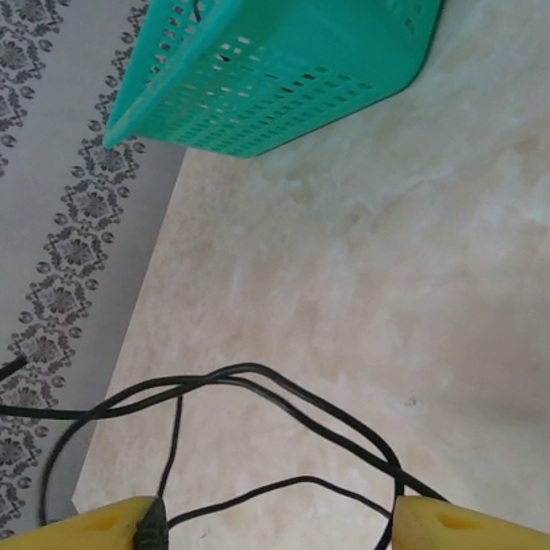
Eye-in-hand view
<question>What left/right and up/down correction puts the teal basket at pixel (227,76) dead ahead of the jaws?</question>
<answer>Just 0.023 metres left and 0.071 metres up.</answer>
